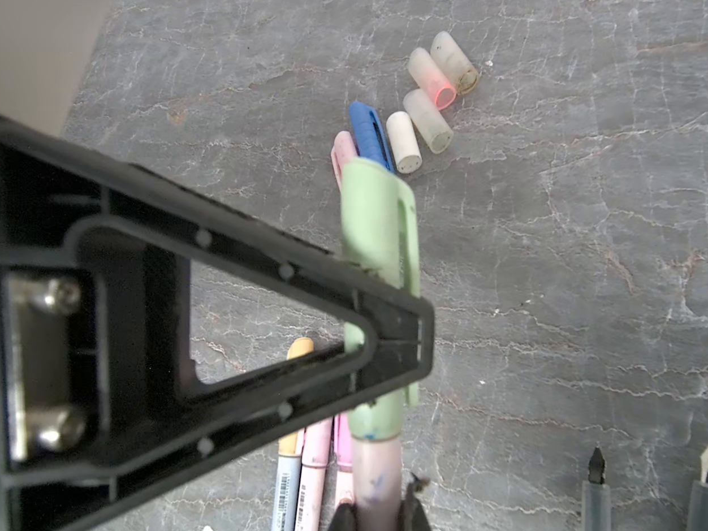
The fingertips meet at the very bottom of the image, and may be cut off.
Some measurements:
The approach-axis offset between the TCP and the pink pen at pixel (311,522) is 6.2 cm.
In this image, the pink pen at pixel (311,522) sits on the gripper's left.
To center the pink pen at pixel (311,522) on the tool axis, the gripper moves 3.1 cm left and 8.4 cm down.
